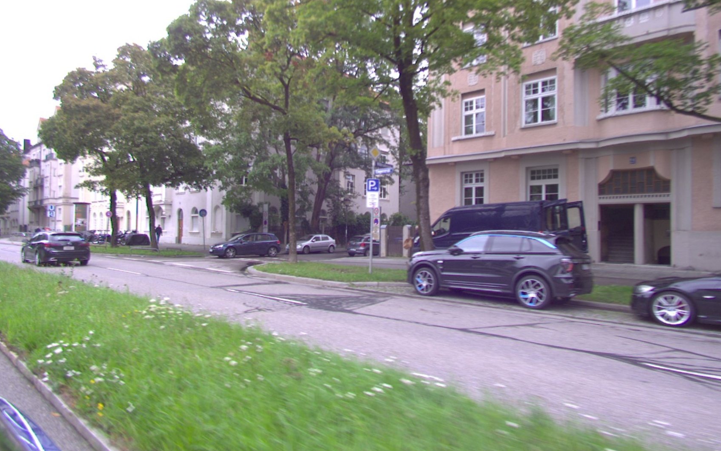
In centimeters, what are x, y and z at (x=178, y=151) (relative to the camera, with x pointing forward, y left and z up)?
(2517, 1068, 421)

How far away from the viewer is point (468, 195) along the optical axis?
70.7 feet

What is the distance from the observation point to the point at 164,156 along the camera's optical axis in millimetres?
25776

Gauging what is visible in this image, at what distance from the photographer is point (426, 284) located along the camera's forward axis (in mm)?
10827

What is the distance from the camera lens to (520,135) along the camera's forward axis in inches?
729

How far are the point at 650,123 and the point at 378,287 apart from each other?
11866mm

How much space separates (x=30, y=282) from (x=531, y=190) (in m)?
17.9

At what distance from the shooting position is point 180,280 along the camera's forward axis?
1390cm

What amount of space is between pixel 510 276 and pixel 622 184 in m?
10.6

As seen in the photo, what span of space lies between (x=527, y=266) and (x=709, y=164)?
416 inches

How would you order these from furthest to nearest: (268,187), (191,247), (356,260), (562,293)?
(191,247), (268,187), (356,260), (562,293)

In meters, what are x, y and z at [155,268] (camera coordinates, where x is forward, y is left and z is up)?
(18.84, 8.98, -1.83)

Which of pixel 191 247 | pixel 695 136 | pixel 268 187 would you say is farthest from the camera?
pixel 191 247

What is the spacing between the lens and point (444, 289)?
10466mm

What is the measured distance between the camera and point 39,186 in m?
75.9

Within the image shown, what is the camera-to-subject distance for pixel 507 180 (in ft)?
63.9

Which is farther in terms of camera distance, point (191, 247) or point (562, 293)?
point (191, 247)

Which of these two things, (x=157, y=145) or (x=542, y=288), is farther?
(x=157, y=145)

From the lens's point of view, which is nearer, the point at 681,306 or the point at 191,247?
the point at 681,306

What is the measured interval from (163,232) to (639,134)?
42847 millimetres

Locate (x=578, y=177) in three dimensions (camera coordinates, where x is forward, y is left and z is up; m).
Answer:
(17.43, -9.03, 1.94)

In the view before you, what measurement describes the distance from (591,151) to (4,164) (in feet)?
272

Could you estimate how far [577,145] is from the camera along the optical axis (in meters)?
16.9
